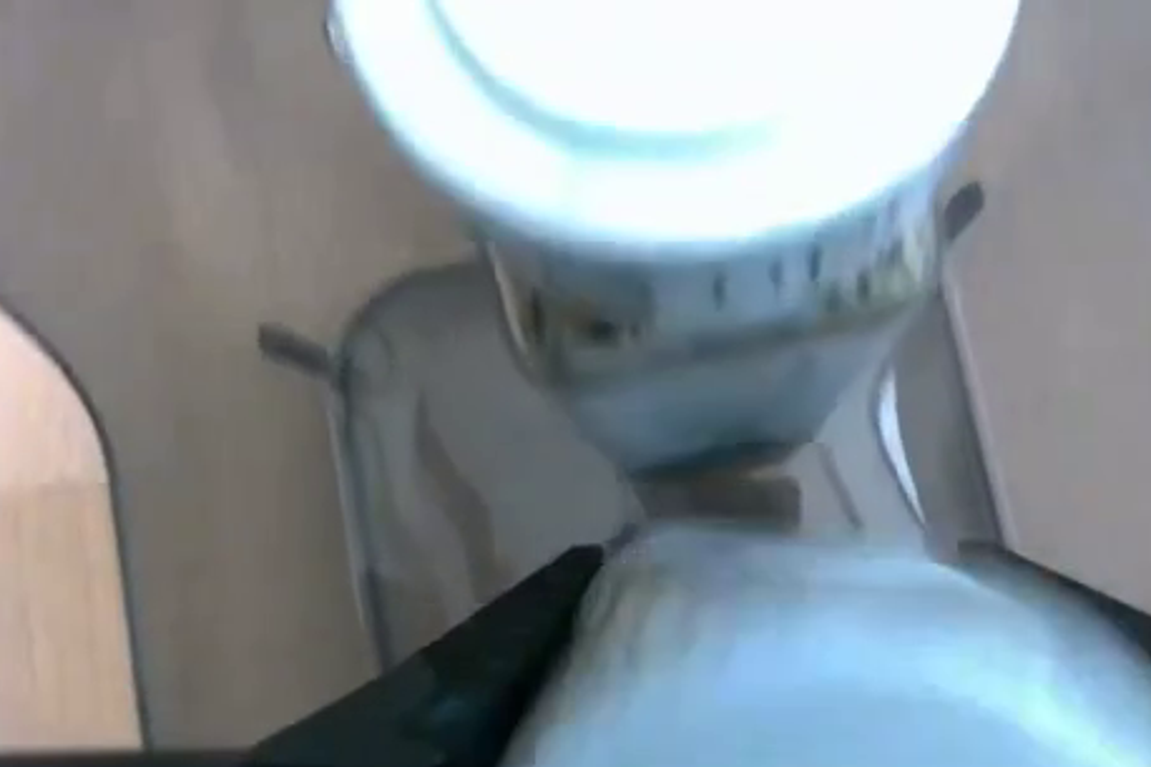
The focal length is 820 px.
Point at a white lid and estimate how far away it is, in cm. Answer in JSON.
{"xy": [654, 126], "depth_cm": 4.8}
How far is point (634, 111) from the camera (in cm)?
4.8
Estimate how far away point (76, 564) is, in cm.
15.9
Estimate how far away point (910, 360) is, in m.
0.16
